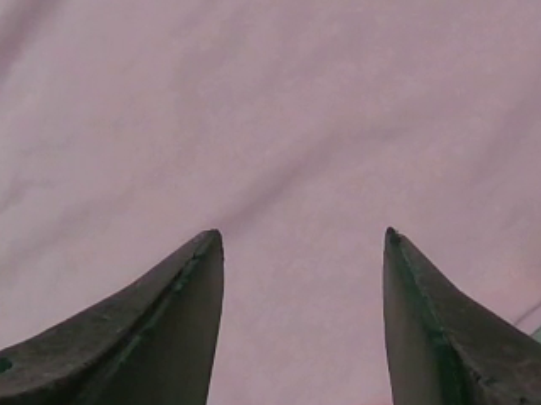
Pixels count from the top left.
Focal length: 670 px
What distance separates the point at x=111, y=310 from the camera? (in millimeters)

101 mm

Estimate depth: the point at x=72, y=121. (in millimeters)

319 mm

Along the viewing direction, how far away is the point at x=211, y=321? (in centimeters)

13.8 cm

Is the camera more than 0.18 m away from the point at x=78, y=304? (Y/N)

Y

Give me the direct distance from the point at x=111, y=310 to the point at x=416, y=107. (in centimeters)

18.9 cm

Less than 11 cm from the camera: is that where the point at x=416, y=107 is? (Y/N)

N

